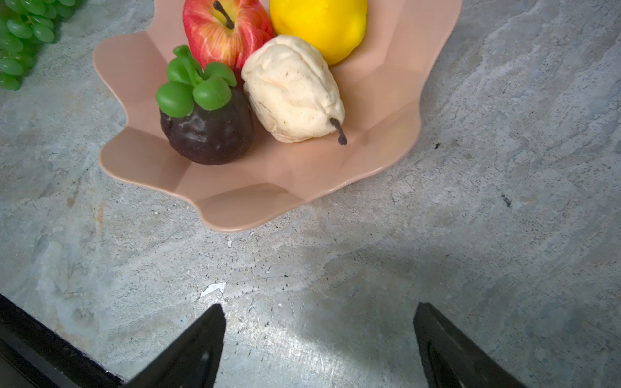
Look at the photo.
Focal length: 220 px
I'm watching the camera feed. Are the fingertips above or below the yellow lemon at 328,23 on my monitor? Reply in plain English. The fingertips appear below the yellow lemon at 328,23 in the picture.
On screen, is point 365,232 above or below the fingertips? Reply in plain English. In the picture, point 365,232 is above the fingertips.
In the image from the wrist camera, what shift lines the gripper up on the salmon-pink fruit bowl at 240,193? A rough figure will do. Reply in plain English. The horizontal and vertical correction to target the salmon-pink fruit bowl at 240,193 is 0.05m left and 0.02m up.
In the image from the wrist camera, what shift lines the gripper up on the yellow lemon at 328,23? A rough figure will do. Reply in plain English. The horizontal and vertical correction to target the yellow lemon at 328,23 is 0.01m right and 0.12m up.
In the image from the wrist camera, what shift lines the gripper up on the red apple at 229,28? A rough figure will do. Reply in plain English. The horizontal and vertical correction to target the red apple at 229,28 is 0.06m left and 0.11m up.
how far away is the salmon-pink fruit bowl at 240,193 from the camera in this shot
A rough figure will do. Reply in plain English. The salmon-pink fruit bowl at 240,193 is at a depth of 0.14m.
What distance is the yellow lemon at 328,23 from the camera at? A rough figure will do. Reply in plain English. Measured from the camera, the yellow lemon at 328,23 is 0.14m away.
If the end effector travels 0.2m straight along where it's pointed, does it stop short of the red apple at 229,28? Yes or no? No.
